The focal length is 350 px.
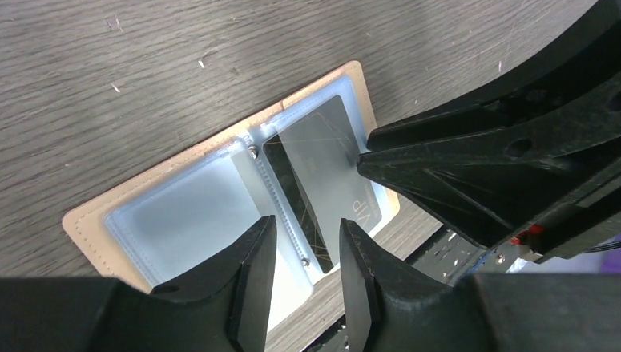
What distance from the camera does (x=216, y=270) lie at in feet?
0.288

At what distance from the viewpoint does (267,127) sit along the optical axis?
16.6 centimetres

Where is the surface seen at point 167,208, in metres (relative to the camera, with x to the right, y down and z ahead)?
(-0.060, 0.013, 0.145)

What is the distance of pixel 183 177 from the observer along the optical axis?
0.147 m

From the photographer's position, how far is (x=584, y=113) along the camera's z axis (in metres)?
0.115

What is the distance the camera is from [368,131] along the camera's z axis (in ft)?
0.675

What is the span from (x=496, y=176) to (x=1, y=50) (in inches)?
7.47

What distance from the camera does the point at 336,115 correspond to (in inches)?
7.48

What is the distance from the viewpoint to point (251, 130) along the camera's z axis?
6.37 inches

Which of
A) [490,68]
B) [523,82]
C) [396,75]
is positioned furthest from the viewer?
[490,68]

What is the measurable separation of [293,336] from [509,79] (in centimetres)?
17.7

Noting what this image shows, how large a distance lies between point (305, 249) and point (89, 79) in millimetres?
125

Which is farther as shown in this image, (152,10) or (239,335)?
(152,10)

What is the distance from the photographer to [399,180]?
178mm

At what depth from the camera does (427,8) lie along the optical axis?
222 millimetres

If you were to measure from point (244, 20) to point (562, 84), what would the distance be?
136 mm

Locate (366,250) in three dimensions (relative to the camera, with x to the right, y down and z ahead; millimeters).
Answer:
(17, 22, 103)

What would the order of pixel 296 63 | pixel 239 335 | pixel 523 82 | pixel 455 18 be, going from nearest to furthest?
pixel 239 335 → pixel 523 82 → pixel 296 63 → pixel 455 18

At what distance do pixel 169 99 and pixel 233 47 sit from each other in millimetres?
36

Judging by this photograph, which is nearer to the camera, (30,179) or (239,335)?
(239,335)

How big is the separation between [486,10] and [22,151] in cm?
29.6

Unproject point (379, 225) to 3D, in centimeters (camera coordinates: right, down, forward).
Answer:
(4.5, 3.2, 22.3)

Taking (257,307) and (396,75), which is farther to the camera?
(396,75)
